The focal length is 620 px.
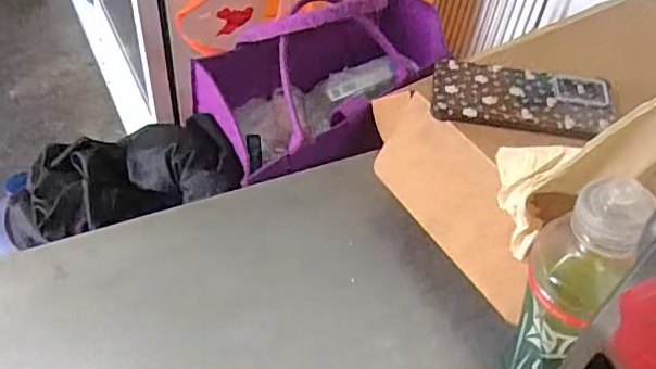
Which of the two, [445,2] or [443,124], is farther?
[445,2]

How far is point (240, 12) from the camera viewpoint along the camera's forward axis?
1.06 meters

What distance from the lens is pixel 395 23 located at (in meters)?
0.87

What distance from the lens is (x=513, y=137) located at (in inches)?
21.72

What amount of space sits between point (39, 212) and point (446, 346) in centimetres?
47.1

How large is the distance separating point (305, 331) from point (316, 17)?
32.1 centimetres

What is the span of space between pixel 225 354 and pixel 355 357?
0.339ft

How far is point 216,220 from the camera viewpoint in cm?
56.8

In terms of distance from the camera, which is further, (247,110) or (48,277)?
(247,110)

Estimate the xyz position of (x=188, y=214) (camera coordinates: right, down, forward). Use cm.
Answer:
(-13.0, 2.8, 57.5)

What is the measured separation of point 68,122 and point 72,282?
4.402 feet

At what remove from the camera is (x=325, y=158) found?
25.84 inches

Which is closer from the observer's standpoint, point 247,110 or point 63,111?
point 247,110

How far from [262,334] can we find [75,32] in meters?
1.69

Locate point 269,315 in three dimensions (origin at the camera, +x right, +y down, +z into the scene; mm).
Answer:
(-48, 108, 512)

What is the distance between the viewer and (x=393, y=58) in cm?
83.1

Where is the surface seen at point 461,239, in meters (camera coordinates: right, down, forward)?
(0.113, 0.047, 0.525)

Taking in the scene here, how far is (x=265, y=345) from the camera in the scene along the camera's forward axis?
1.620 feet

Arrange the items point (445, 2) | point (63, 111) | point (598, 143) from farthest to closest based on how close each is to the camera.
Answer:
point (63, 111)
point (445, 2)
point (598, 143)

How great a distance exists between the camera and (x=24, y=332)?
48.5 centimetres

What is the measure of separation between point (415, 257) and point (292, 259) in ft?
0.36

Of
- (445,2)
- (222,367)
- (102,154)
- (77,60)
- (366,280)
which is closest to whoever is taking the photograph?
(222,367)

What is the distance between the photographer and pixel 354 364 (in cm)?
49.2
